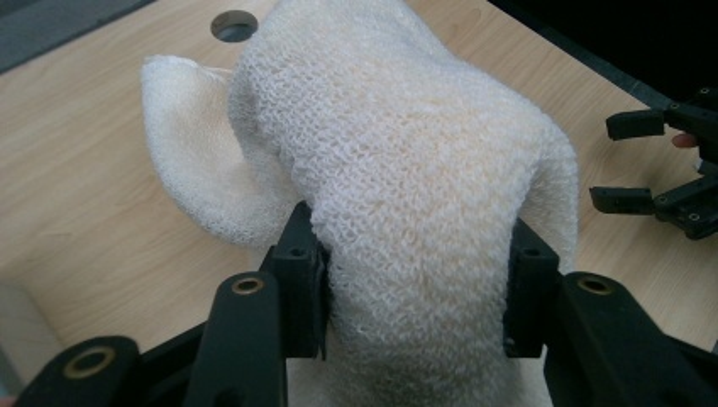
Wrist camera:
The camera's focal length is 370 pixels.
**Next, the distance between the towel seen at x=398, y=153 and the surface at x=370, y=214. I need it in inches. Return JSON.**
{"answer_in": 0.5}

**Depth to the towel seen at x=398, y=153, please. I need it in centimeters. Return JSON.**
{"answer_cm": 7.5}

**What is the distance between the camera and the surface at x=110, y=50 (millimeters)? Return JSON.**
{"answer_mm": 362}

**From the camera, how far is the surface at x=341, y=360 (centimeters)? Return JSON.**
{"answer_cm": 8.0}

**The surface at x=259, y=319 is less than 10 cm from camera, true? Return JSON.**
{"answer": true}

